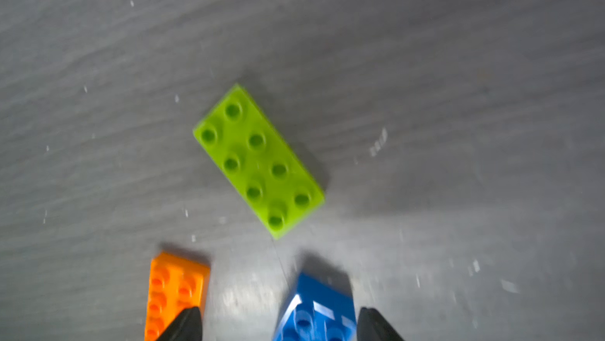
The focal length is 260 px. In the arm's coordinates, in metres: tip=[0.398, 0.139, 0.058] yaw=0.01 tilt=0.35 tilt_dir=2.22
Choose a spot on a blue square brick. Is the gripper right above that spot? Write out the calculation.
Blue square brick: pixel (313, 330)
Going straight down, the gripper lands at: (307, 258)
Gap right in the image: about 0.007 m
Gap up in the image: about -0.023 m
Image right, in the arm's axes = (cos(yaw), sin(yaw)) = (cos(0.01), sin(0.01)) = (1.000, 0.010)
Image up, in the arm's axes = (-sin(yaw), cos(yaw)) = (-0.010, 1.000)
Move = gap right * image right + gap up * image up = 0.007 * (1.000, 0.010) + (-0.023) * (-0.010, 1.000) = (0.007, -0.023) m
Target = tip + move = (0.398, 0.139) + (0.007, -0.023) = (0.405, 0.116) m
Length of the move = sqrt(0.007^2 + (-0.023)^2) = 0.024 m
Lined up (within 0.02 m)? 0.024 >= 0.02, so no
